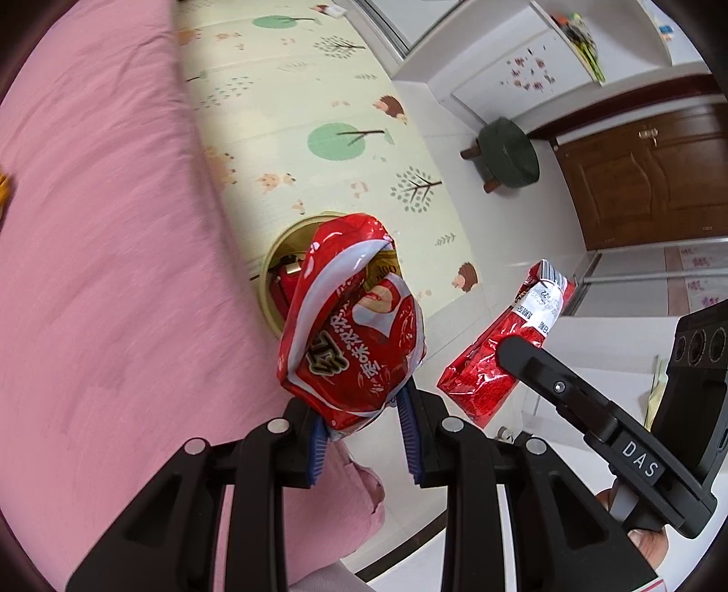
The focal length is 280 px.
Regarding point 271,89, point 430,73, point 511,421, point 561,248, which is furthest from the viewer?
point 561,248

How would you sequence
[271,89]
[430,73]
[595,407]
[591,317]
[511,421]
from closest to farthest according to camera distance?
[595,407] → [271,89] → [430,73] → [591,317] → [511,421]

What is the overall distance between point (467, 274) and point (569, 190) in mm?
1604

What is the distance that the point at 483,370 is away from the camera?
13.9 centimetres

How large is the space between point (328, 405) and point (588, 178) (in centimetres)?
243.2

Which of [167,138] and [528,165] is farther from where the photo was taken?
[528,165]

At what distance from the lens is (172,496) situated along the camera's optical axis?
1.88 inches

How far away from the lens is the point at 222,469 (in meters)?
0.064

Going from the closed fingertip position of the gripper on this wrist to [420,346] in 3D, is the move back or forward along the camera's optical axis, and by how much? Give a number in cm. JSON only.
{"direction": "back", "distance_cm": 3.2}

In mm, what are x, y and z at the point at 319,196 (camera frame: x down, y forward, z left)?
(-322, 793, 139)

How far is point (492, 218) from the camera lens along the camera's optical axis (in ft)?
3.845

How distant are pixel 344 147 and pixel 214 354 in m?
0.841

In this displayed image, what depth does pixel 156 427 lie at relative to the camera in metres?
0.174

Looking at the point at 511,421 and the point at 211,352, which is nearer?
the point at 211,352

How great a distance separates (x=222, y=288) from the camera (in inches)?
8.70

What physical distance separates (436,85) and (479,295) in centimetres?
102.1

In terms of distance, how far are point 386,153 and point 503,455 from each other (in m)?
1.020

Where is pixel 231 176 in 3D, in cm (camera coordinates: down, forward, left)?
(-35.8, 66.9, 38.0)

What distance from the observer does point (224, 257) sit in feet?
0.756

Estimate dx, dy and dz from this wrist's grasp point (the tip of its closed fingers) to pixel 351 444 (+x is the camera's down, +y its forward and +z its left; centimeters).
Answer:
(43.0, 71.2, 4.4)

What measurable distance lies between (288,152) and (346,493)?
85.9 centimetres

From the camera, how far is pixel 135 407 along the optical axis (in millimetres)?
167

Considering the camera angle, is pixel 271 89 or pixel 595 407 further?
pixel 271 89

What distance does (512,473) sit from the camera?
0.202 feet

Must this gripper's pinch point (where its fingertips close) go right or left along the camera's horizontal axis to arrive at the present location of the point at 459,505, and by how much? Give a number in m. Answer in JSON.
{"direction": "right", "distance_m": 0.022}

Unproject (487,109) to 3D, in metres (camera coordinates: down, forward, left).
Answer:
(-0.906, 0.985, -0.574)

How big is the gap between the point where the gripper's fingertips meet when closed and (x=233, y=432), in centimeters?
16.0
